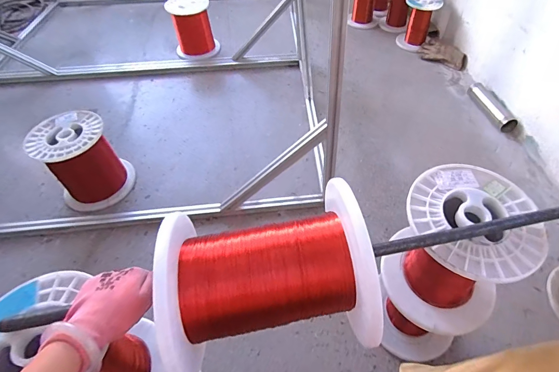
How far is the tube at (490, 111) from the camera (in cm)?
134.3
